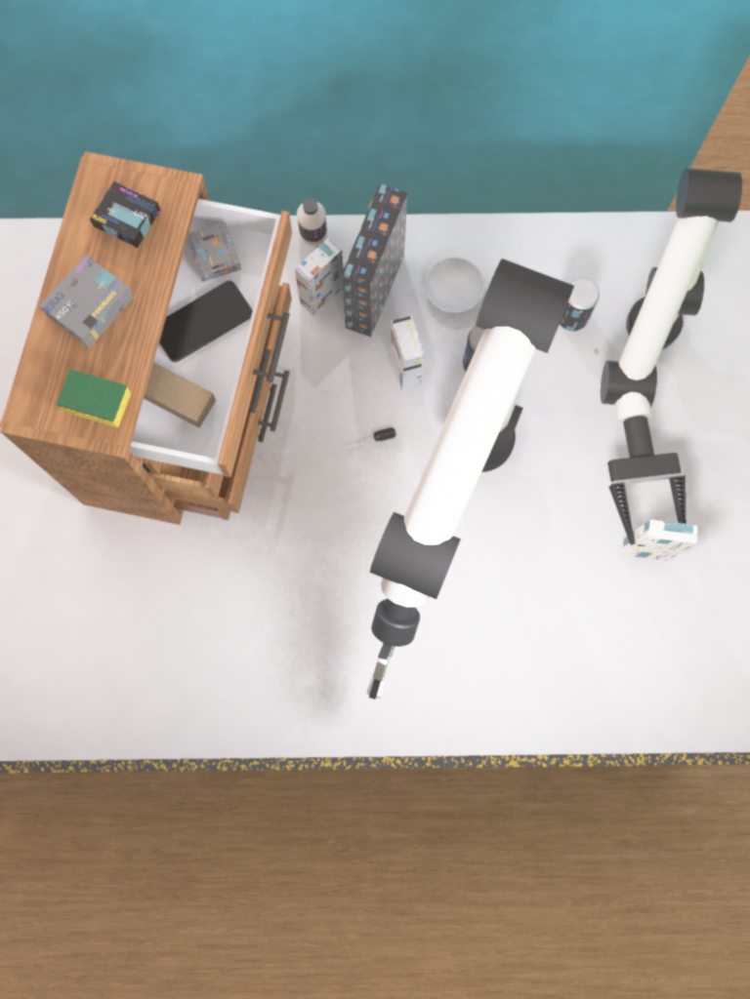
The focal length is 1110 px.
In camera coordinates, the screwdriver at x=380, y=435 has a depth of 2.19 m.
In camera coordinates, the box at x=87, y=300 has a depth of 1.70 m.
In camera coordinates, the can at x=580, y=304 has a depth of 2.15 m.
In camera coordinates, pixel x=246, y=615 has a depth of 2.13 m.
In camera coordinates, pixel x=686, y=451 has a depth of 2.21 m.
In camera coordinates, pixel x=655, y=312 has a depth of 2.01 m.
The extra depth of pixel x=397, y=915 over pixel x=667, y=473 is 0.82 m.
A string stretched from the box at x=87, y=300 to the screwdriver at x=380, y=435 would measure 0.69 m.
